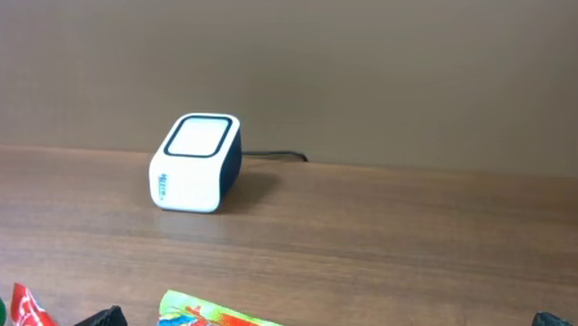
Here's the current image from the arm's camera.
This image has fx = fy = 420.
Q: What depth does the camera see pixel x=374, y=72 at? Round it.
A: 56 centimeters
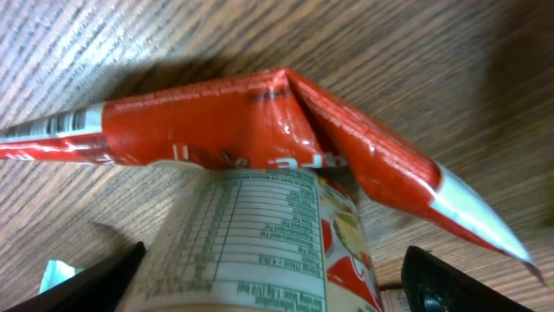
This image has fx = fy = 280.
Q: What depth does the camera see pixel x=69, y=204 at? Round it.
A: 11 centimeters
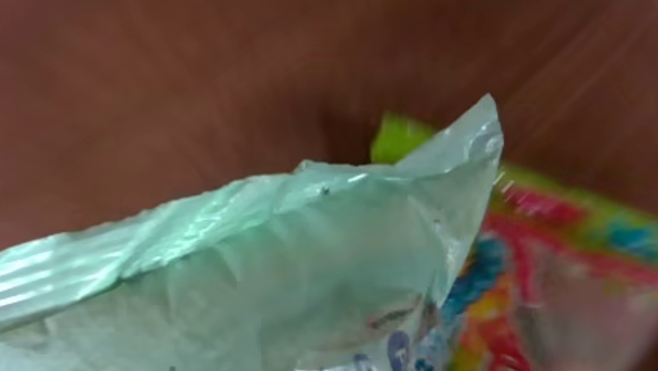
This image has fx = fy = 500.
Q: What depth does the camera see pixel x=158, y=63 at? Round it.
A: 16 centimeters
